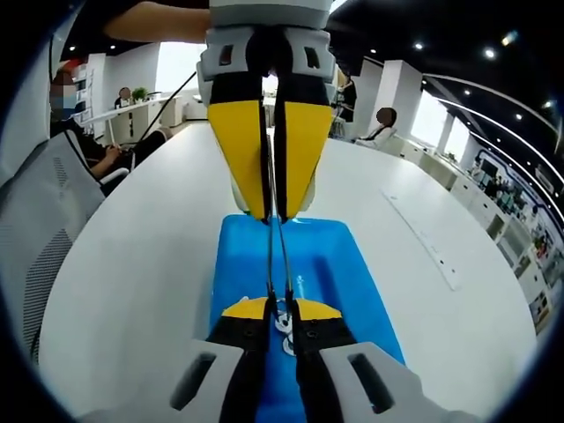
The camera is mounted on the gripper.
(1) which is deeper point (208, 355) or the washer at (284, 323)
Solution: The washer at (284, 323)
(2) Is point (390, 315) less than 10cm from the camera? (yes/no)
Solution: No
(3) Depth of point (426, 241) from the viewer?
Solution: 28.0cm
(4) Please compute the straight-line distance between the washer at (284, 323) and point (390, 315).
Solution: 12.2cm
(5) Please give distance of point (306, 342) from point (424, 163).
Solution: 320.3cm
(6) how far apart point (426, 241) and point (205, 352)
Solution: 38.0cm
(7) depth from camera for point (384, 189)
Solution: 42.6cm
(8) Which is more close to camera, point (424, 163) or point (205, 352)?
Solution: Point (205, 352)
